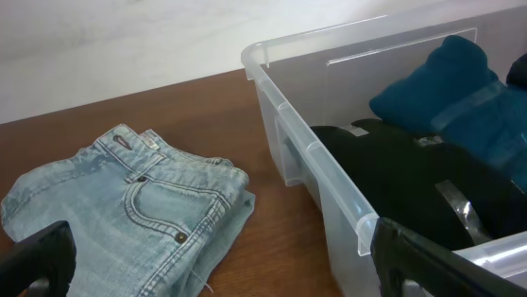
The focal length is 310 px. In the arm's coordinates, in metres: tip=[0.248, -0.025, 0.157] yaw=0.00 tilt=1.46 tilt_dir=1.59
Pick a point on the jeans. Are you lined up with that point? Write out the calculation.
Jeans: at (164, 215)
Spot straight below the gripper: below the picture
Error right in the picture: about -0.076 m
Error up in the picture: about 0.127 m
Picture right, in the arm's axes = (cos(yaw), sin(yaw)) = (cos(0.00), sin(0.00)) = (1.000, 0.000)
Picture up, in the arm's axes = (-sin(yaw), cos(yaw)) = (0.000, 1.000)
Move = error right * picture right + error up * picture up = -0.076 * (1.000, 0.000) + 0.127 * (0.000, 1.000) = (-0.076, 0.127) m
New position = tip + move = (0.248, -0.025) + (-0.076, 0.127) = (0.172, 0.102) m
Length of the move = sqrt((-0.076)^2 + 0.127^2) = 0.148 m
Lined up (within 0.02 m)? 0.148 >= 0.02, so no
